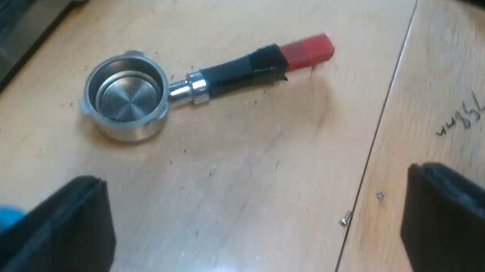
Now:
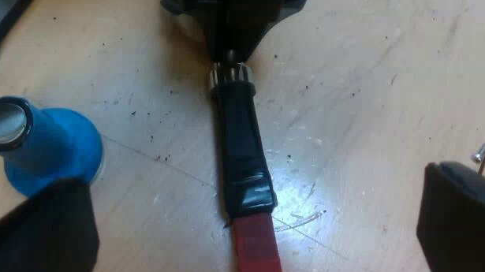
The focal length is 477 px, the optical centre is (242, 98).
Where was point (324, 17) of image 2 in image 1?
[222, 118]
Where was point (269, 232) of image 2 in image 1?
out of view
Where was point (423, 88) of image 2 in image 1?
[300, 170]
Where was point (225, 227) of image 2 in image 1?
out of view
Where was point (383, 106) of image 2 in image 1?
[270, 185]
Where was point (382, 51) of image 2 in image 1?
[268, 143]
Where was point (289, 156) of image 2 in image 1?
[196, 234]
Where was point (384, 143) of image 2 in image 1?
[272, 216]
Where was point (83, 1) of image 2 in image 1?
[24, 115]
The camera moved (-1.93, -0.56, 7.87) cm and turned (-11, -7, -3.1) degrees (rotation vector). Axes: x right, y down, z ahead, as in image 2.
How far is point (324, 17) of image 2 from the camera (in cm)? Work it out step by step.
In image 1: (222, 118)
Lens distortion: small
With the camera's turn undone = (222, 118) rotated by (11, 7, 3.1) degrees = (282, 26)
Shift in x = 282 - 324 = -42 px
Pixels from centre = 282 - 242 = 40 px
Depth = (focal length × move right - pixels from centre × move ahead) / shift = (477 × (-1.93) - 40 × 7.87) / (-42) = (-920.61 - 314.8) / (-42) = -1235.41 / (-42) = 29.4 cm
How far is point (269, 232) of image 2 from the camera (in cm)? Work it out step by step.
In image 1: out of view, so can't triangulate
Depth ≈ 24.6 cm
